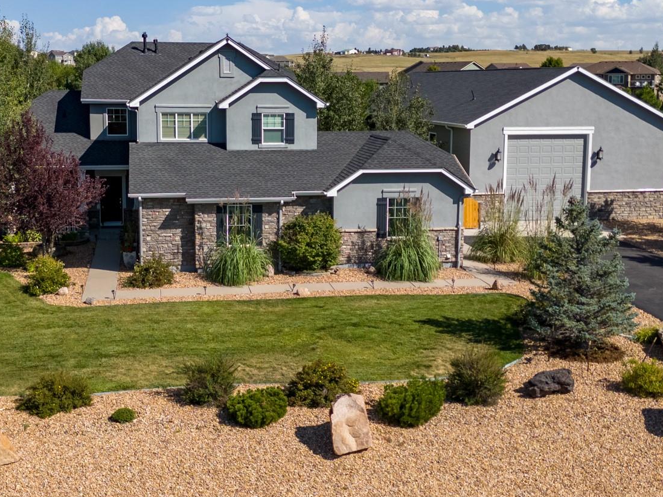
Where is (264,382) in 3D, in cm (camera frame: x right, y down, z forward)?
(-121, 240, 1418)

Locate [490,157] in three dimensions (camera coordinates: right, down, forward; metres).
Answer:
(6.10, -3.50, 29.52)

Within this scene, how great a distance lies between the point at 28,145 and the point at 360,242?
31.9 feet

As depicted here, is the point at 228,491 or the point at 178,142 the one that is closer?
the point at 228,491

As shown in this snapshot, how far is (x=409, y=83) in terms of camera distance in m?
36.3

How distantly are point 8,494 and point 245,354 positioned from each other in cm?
573

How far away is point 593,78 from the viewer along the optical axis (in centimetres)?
2910

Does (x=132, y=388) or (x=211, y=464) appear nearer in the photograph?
(x=211, y=464)

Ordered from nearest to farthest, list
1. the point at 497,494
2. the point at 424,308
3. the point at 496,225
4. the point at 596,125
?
the point at 497,494, the point at 424,308, the point at 496,225, the point at 596,125

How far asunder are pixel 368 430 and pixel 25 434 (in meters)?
5.28

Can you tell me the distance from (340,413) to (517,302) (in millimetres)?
8888

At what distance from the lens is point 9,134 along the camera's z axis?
22.1 meters

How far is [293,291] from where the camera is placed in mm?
20529

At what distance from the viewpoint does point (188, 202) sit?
843 inches

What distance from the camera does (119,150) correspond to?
28.0 metres

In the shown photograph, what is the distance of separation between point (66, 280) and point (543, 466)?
45.6ft

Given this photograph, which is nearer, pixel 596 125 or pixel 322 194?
pixel 322 194

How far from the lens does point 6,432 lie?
12.3 m

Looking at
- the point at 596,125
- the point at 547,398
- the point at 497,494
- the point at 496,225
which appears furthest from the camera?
the point at 596,125

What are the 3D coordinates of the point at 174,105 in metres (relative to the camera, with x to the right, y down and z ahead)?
(-5.23, -4.77, 25.84)

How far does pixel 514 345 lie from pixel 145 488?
8275 mm

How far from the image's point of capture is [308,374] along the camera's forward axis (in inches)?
530

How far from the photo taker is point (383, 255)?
22369mm
